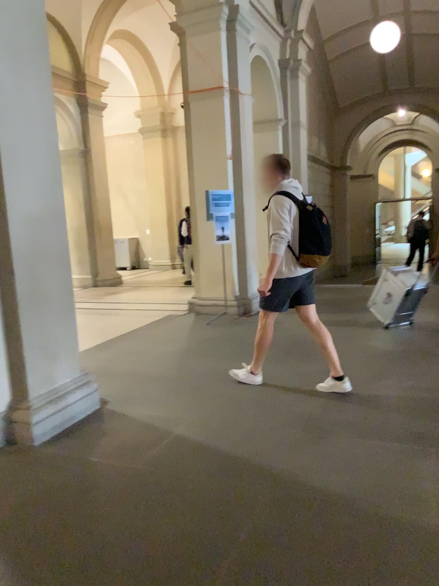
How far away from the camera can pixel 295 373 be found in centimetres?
440

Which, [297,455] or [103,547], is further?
[297,455]

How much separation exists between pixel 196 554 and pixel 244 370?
222 cm

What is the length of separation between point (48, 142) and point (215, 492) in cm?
250

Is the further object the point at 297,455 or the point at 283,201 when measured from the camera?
the point at 283,201

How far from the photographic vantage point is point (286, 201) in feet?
12.2

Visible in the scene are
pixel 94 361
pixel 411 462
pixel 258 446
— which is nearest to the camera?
pixel 411 462

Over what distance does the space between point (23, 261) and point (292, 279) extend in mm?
1944

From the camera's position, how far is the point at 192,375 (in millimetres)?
4449

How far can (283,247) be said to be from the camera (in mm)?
3740

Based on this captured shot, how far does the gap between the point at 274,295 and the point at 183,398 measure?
3.63 feet

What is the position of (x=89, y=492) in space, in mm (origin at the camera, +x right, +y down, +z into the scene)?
(-702, 1073, 2598)

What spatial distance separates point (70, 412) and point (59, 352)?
435mm

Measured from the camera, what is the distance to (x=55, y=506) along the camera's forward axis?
8.17 feet

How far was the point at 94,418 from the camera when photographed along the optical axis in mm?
3588

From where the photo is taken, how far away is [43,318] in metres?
3.41

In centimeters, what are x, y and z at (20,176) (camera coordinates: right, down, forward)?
(-130, -75, 316)

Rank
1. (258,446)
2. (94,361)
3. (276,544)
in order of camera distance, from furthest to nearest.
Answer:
(94,361) → (258,446) → (276,544)

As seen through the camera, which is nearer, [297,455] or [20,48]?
[297,455]

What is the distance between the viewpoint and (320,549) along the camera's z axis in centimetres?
206

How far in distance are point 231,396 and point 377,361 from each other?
1533 mm

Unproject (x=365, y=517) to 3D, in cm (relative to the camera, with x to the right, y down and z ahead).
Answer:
(68, 105, 226)

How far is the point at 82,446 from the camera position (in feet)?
10.3
